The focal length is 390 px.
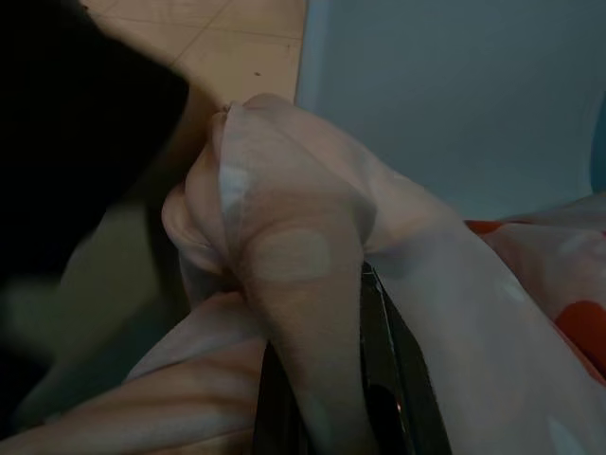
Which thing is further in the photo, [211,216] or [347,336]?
[211,216]

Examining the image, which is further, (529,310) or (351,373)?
(529,310)

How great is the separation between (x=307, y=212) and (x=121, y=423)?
62 millimetres

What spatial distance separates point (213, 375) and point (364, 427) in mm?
45

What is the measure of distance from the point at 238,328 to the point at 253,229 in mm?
34

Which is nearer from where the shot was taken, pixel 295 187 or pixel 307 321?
pixel 307 321

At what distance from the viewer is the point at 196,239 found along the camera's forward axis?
11.9cm

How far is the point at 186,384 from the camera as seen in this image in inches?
3.65

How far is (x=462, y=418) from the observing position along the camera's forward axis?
3.17 inches

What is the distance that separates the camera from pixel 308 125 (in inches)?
5.24

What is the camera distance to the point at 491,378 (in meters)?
0.088

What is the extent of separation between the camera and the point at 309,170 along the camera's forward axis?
0.097 metres

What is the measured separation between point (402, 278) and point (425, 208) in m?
0.030

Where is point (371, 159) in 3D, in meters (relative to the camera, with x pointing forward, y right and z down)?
(0.135, 0.023, -0.023)

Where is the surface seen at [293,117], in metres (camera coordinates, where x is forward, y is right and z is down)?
(0.133, -0.005, -0.037)

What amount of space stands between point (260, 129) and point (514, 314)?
8.5cm

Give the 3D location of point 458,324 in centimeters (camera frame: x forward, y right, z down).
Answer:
(9.6, 3.8, 2.5)

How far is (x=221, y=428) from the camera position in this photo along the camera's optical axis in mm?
84

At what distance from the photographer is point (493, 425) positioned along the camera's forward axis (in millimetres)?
81

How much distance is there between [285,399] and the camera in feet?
0.204

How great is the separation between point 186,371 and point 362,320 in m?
0.053
